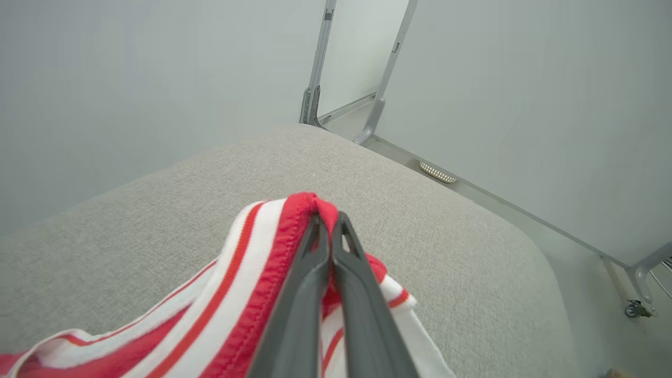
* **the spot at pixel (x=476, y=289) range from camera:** 274mm
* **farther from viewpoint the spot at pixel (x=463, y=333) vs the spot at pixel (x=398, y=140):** the spot at pixel (x=398, y=140)
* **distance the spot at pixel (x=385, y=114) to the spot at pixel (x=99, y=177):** 882mm
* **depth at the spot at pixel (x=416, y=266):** 268mm
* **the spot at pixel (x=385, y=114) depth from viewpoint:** 997mm
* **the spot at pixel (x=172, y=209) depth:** 231mm
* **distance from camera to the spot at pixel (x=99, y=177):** 514mm
